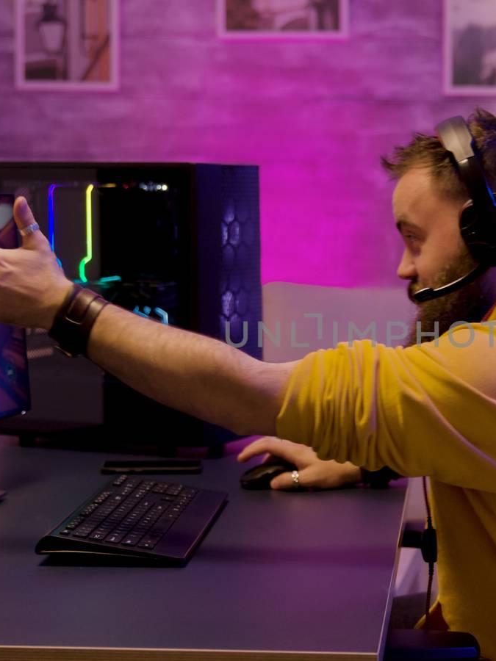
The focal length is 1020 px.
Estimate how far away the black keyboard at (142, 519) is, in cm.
145.6
